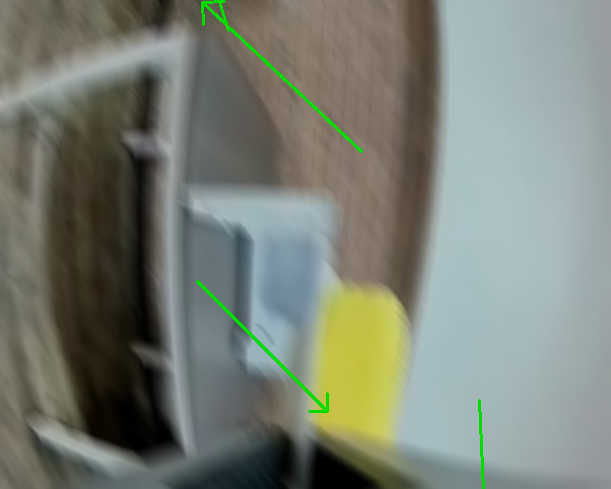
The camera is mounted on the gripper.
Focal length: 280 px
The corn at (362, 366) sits 5.0 inches from the camera.
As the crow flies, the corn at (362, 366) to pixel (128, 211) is 56.6 inches.
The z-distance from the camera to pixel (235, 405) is 30.3 inches.
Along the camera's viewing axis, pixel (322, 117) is 48.4 inches out.
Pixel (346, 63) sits 47.6 inches from the camera.
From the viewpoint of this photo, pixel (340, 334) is 5.1 inches away.
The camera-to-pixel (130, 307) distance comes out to 49.2 inches.
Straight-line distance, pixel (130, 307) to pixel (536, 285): 77.6 inches.
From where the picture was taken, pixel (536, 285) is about 42.0 inches away.
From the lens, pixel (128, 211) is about 48.6 inches away.
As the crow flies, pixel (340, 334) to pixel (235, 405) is 32.5 inches.
